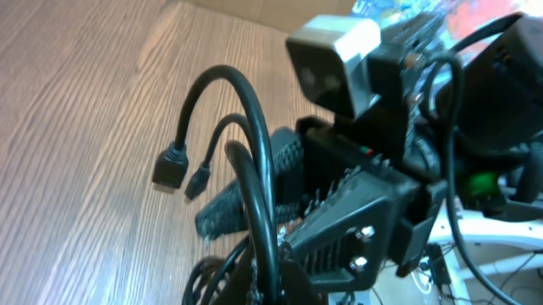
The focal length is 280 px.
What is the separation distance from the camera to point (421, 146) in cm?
17.0

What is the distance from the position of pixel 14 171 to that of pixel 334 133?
454 millimetres

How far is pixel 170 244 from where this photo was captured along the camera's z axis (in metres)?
0.403

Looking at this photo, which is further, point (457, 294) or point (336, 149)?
point (457, 294)

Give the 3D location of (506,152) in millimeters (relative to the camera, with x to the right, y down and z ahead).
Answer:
(153, 0, 180)

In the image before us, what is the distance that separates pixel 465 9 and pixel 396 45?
804mm

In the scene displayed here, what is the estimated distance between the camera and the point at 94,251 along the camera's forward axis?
1.216ft

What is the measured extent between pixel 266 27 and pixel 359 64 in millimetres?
688

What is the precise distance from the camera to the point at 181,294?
0.375 meters

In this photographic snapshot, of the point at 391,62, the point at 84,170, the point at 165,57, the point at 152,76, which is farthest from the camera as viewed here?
the point at 165,57

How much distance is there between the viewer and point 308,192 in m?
0.187

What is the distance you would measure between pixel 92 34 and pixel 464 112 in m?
0.647

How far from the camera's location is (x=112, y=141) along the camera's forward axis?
1.496 feet

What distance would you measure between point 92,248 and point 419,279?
1.553 m

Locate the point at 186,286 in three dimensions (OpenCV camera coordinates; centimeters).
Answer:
(-11.1, 17.5, 36.6)

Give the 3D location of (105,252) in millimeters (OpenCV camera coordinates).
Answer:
(-221, 133, 373)

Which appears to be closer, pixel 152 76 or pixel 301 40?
pixel 301 40

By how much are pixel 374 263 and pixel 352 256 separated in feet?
0.039

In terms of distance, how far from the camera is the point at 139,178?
1.436ft

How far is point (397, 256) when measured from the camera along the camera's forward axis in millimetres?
146

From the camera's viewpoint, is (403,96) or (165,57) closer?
(403,96)

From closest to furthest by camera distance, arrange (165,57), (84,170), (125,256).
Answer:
(125,256), (84,170), (165,57)

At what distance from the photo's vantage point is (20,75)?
0.467 meters
